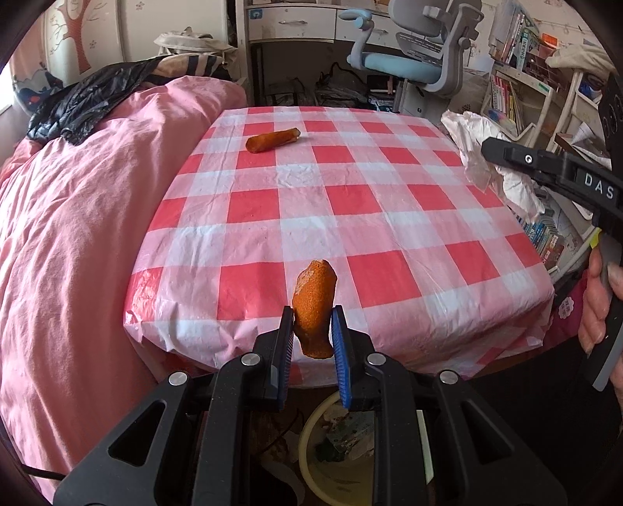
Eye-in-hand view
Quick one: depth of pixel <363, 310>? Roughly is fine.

Around 7 in.

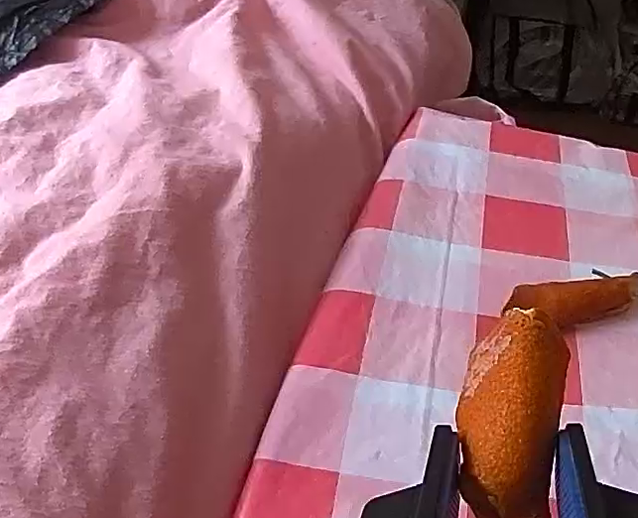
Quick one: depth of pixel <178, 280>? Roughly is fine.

Around 12 in.

